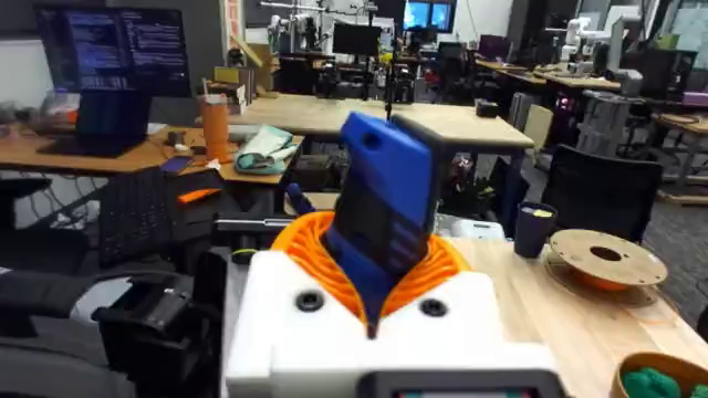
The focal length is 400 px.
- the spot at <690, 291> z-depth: 2.16 m
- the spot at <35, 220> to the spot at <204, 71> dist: 1.64 m
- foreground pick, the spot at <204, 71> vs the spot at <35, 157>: The spot at <35, 157>
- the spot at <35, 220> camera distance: 2.52 m
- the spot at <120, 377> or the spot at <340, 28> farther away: The spot at <340, 28>
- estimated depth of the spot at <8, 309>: 0.36 m
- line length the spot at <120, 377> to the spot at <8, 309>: 0.11 m
